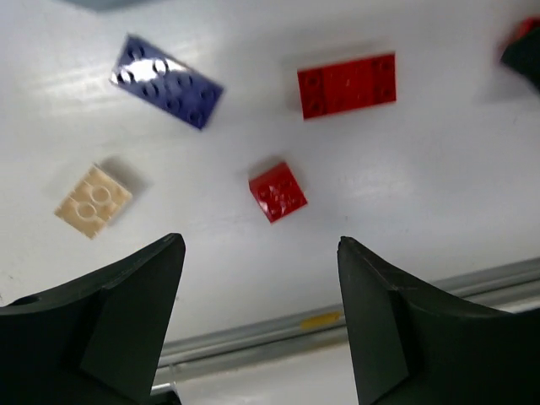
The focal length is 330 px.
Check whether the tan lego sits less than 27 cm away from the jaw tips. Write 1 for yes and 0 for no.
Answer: 1
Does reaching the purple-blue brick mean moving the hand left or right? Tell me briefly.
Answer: Left.
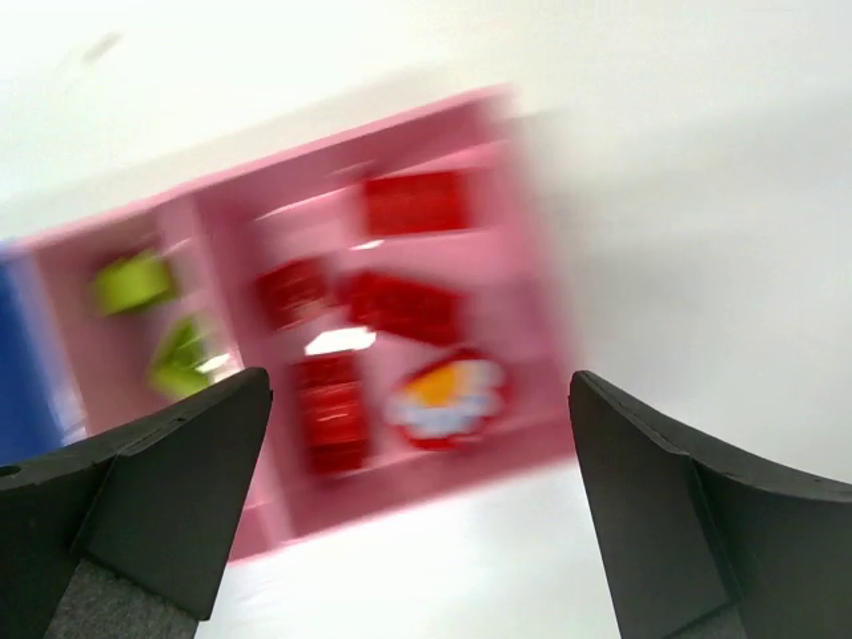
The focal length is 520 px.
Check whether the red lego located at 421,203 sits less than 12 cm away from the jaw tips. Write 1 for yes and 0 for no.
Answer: 0
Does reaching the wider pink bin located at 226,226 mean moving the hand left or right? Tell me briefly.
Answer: Left.
